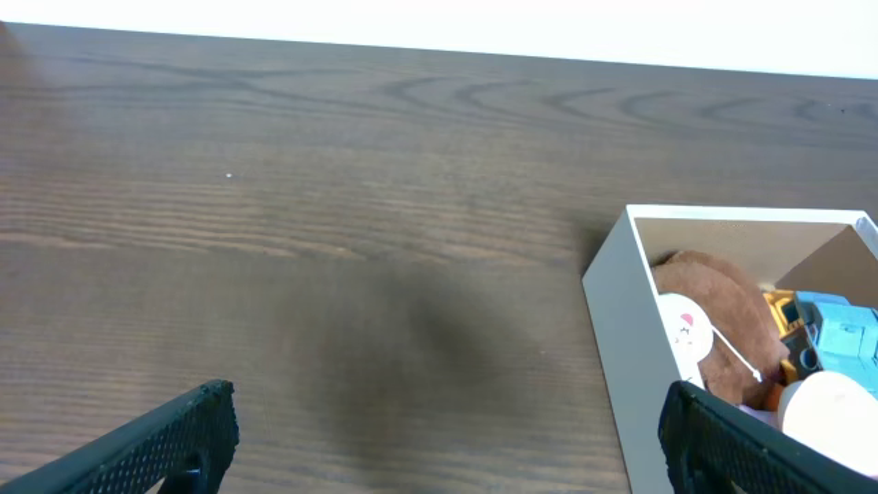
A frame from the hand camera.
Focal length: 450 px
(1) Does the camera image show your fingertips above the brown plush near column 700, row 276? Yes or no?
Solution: No.
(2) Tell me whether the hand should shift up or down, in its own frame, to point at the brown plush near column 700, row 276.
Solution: You'd move down.
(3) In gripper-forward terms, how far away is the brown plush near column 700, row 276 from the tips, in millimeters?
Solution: The brown plush near column 700, row 276: 193 millimeters.
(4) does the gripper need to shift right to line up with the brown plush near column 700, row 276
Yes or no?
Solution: Yes.
